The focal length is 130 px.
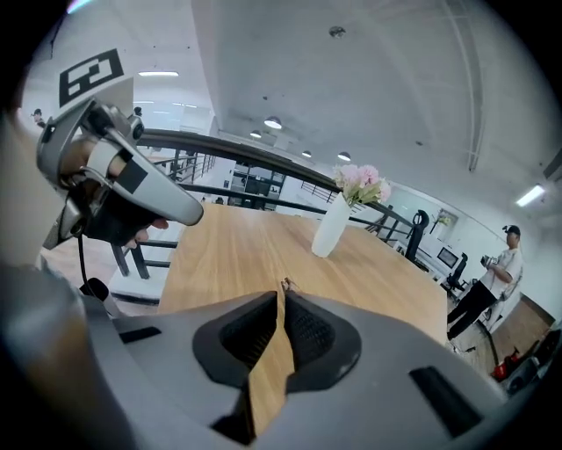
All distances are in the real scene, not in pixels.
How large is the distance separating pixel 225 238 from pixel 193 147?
431mm

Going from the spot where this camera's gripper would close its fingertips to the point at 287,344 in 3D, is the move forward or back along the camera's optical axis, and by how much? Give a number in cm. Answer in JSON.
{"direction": "forward", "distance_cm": 4.3}

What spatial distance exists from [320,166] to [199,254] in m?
6.71

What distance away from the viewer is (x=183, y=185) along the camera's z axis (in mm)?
501

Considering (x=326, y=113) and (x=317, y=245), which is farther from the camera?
(x=326, y=113)

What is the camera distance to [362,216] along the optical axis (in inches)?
157.09

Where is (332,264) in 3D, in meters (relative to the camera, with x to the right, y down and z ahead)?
(0.153, 0.116, 0.386)

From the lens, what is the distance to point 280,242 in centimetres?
41.0

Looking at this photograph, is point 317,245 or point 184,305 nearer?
point 184,305

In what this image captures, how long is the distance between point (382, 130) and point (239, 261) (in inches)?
193.03

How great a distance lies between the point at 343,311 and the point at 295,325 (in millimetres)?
39

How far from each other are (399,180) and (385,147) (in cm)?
130.4

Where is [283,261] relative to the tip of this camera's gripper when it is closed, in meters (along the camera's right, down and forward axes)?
(0.008, 0.035, 0.220)

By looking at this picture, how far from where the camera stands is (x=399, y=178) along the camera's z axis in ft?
11.38

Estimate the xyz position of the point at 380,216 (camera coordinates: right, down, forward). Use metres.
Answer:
(3.377, -0.337, 3.956)

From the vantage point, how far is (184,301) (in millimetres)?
153

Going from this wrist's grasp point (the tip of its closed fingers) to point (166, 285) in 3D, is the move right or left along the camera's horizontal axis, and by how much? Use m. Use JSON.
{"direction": "left", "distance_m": 0.178}

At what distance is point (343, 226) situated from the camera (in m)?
0.36

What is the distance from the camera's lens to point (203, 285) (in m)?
0.19

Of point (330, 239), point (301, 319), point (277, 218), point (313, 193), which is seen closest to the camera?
point (301, 319)

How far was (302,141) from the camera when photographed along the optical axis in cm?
513.4

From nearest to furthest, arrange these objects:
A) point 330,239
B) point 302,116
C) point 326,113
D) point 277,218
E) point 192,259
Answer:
1. point 192,259
2. point 330,239
3. point 277,218
4. point 326,113
5. point 302,116

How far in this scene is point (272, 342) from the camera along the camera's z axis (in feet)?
0.48

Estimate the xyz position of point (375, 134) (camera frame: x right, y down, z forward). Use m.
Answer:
(2.914, -2.908, 3.157)

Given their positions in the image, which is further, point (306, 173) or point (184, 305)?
point (306, 173)

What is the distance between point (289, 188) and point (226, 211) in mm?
6288

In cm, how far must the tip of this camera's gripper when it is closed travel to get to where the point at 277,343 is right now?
11.7
